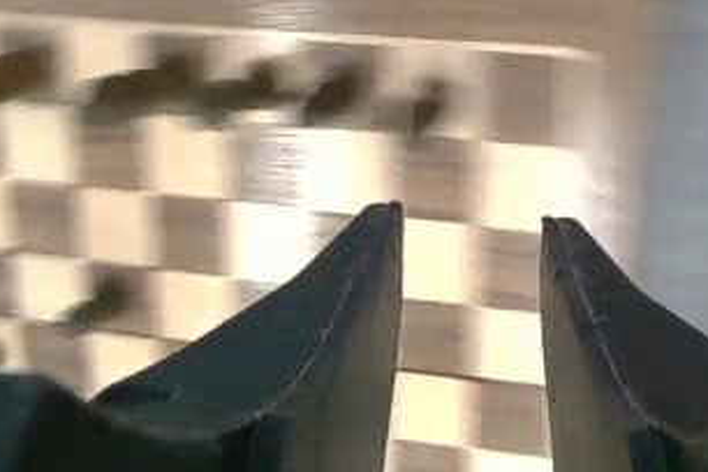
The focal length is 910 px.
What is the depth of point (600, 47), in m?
0.284
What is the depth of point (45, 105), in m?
0.327
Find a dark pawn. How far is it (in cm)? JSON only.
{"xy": [107, 299], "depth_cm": 33.2}
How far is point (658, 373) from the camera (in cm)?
8.2
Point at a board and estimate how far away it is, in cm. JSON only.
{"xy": [31, 200], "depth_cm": 33.8}
